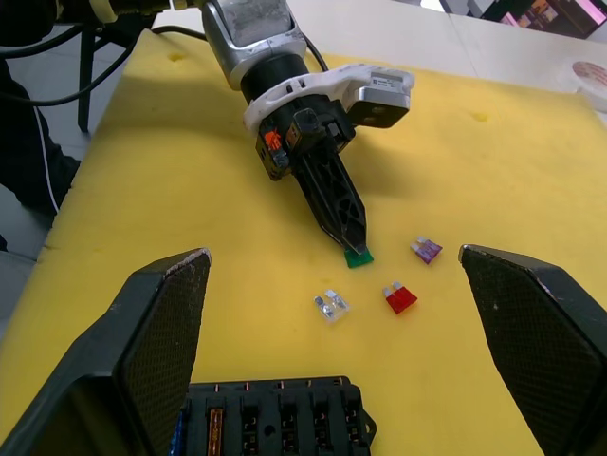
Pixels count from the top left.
camera depth of point (x=75, y=209): 24cm.
greater camera distance (the green fuse seen at (x=358, y=256), the black slotted fuse box seen at (x=275, y=416)): The green fuse.
point (x=470, y=270) behind point (x=135, y=342) (depth): 4cm.
farther object (point (x=243, y=406) | point (x=412, y=229)): Point (x=412, y=229).
